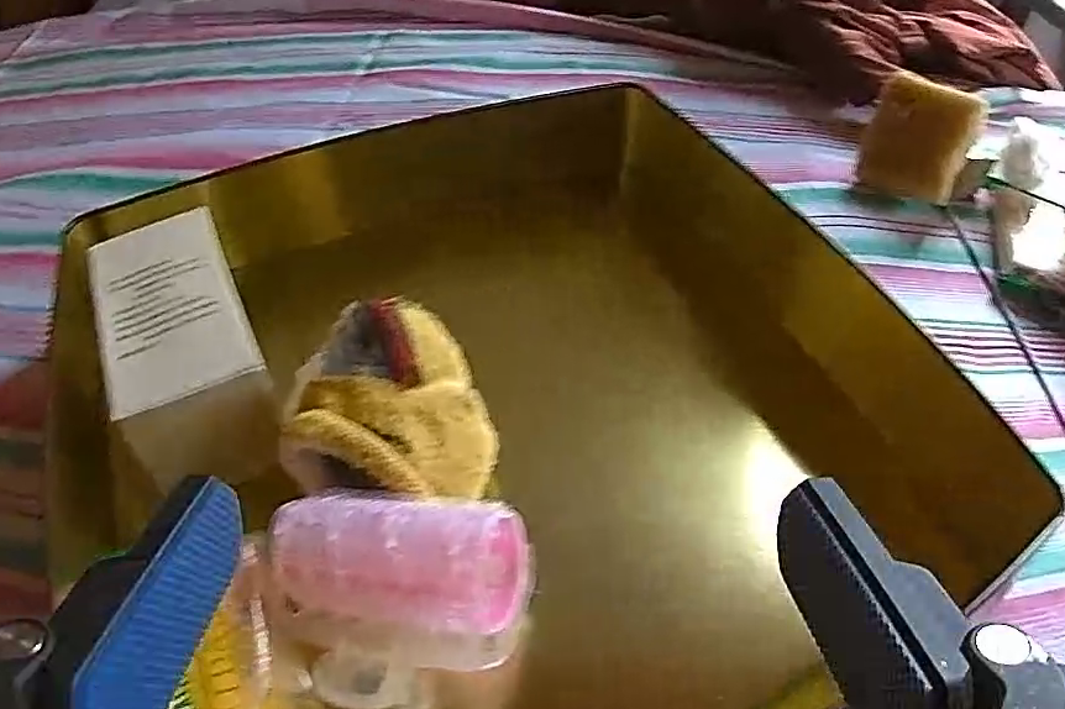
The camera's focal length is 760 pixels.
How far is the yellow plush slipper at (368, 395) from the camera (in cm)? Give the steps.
Physical size ≈ 6.2 cm
Opposite edges: (287, 391), (485, 402)
Apparent size = √((485 - 287)² + (402 - 391)²) = 198 px
Distance = focal length · physical size / apparent size = 760 · 6.2 / 198 = 23.8 cm
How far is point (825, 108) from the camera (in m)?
0.467
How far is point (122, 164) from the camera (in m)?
0.403
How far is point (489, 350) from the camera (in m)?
0.301
